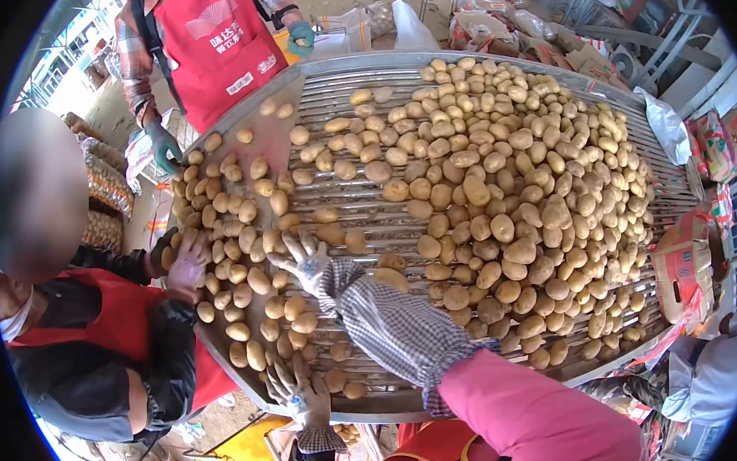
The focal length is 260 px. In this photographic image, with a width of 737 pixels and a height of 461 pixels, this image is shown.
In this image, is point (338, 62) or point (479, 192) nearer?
point (479, 192)

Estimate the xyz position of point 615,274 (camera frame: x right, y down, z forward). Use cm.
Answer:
(62.9, 11.3, 42.6)

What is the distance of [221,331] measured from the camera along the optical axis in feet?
1.672

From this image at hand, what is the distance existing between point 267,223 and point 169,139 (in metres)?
0.405

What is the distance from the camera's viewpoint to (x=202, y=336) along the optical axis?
19.51 inches

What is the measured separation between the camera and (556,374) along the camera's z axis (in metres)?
0.438

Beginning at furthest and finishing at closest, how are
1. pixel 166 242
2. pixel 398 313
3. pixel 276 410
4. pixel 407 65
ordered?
pixel 407 65 → pixel 166 242 → pixel 276 410 → pixel 398 313

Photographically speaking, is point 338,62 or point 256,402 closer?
point 256,402

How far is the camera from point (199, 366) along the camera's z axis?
0.493 metres

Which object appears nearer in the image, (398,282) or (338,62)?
(398,282)

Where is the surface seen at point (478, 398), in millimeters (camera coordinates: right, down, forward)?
(93, 147, 175)

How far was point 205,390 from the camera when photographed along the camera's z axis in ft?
1.579

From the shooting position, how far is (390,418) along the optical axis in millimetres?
424

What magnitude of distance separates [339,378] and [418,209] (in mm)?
399

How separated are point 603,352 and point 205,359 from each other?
103.8cm

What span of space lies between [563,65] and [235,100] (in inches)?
86.67

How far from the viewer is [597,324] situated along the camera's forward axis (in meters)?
0.419

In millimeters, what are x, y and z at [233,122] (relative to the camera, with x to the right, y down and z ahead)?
(-452, -357, 724)

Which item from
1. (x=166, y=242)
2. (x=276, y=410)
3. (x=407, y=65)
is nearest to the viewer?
(x=276, y=410)

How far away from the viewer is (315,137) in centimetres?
67.6

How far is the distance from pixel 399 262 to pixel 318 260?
165 mm

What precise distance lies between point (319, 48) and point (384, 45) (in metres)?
0.880

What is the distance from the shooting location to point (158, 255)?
463 millimetres
